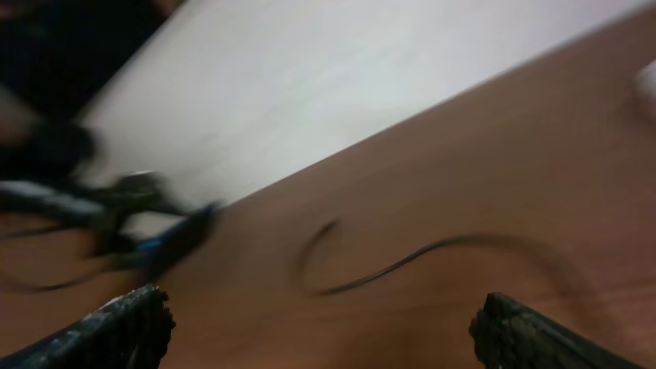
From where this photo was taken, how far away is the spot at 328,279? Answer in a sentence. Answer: The distance between the lens and the spot at 328,279 is 395 mm.
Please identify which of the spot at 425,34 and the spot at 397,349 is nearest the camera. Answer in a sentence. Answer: Depth-wise, of the spot at 425,34 and the spot at 397,349, the nearer is the spot at 397,349.
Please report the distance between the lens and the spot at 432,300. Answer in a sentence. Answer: The camera is separated from the spot at 432,300 by 289 mm.
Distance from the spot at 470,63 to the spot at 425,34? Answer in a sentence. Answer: The Euclidean distance from the spot at 425,34 to the spot at 470,63 measures 86 mm.
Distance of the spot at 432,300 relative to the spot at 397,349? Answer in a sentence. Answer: The vector from the spot at 397,349 to the spot at 432,300 has a length of 51 mm.
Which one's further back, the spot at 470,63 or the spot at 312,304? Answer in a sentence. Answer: Of the pair the spot at 470,63 and the spot at 312,304, the one farther out is the spot at 470,63.
